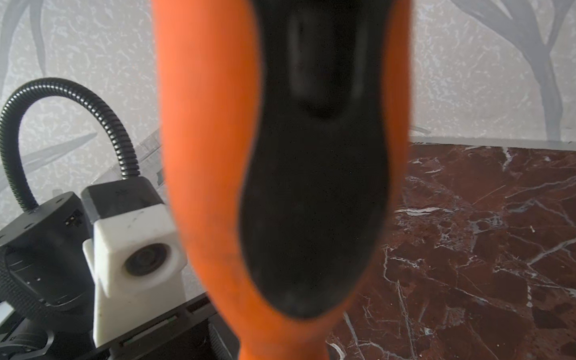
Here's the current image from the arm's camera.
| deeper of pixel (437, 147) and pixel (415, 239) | pixel (437, 147) |
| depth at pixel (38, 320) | 175mm |
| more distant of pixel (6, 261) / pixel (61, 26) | pixel (61, 26) |
